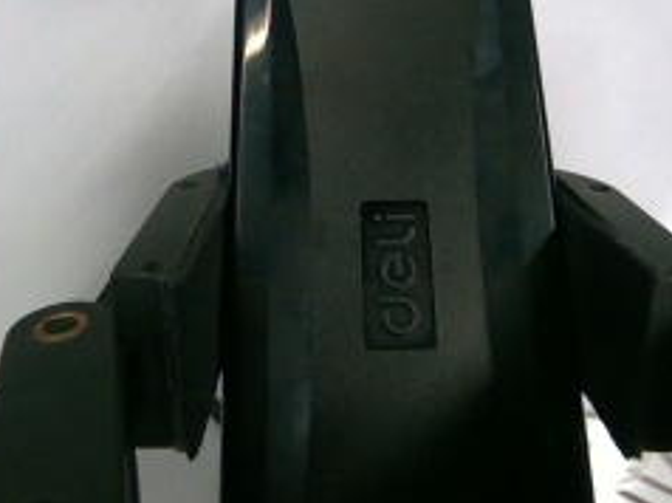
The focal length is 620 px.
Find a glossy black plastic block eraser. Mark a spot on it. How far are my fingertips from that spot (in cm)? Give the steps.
Where the fingertips would meet: at (385, 216), depth ~ 11.4 cm
Glossy black plastic block eraser: at (402, 388), depth ~ 7.2 cm
Ahead = object depth - fingertip depth = 7.2 - 11.4 = -4.2 cm
Right of the fingertips ~ -0.1 cm
Down from the fingertips ~ 1.8 cm
Total distance = sqrt(ahead**2 + right**2 + down**2) = sqrt((-4.2)**2 + (-0.1)**2 + 1.8**2) = 4.6 cm
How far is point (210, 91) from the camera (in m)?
0.172
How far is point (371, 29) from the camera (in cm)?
8.7
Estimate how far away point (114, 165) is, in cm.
16.2
